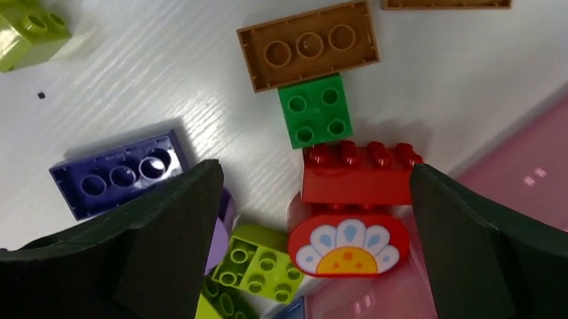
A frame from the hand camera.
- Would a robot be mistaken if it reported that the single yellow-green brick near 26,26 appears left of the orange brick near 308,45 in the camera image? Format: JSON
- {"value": "no"}
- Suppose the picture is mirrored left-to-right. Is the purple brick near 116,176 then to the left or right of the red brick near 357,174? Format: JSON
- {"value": "right"}
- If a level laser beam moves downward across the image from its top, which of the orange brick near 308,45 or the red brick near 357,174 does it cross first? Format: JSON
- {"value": "the orange brick"}
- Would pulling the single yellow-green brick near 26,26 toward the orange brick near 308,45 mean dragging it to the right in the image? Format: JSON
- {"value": "yes"}
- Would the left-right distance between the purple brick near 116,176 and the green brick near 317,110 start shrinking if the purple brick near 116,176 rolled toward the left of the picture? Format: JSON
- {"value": "no"}
